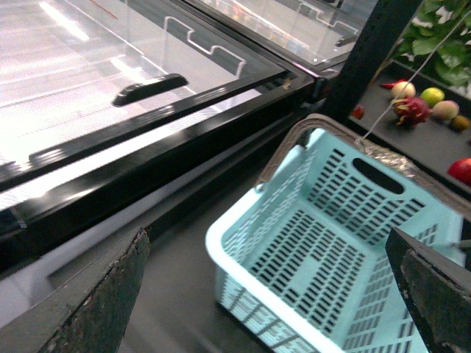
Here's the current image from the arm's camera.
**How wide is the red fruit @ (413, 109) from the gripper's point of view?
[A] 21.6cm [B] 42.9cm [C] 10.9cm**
[C] 10.9cm

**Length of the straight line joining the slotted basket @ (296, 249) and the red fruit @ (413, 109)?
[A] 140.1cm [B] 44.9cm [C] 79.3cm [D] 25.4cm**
[C] 79.3cm

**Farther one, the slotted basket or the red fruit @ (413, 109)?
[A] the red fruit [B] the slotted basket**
[A] the red fruit

